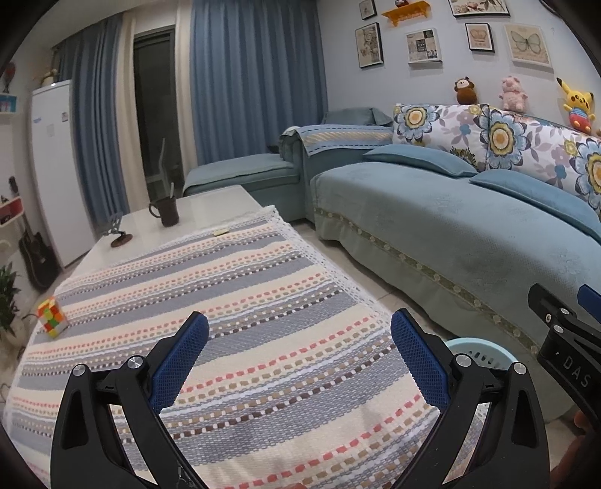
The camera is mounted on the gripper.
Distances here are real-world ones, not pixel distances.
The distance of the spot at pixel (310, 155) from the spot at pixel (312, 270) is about 0.957 m.
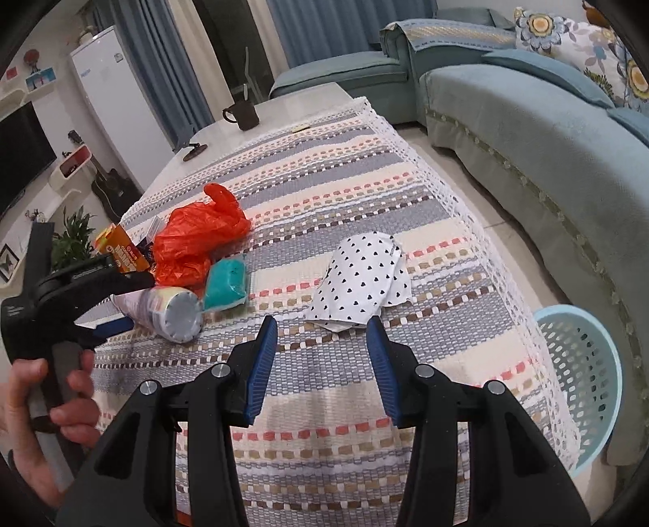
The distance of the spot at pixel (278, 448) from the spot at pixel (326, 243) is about 0.186 m.
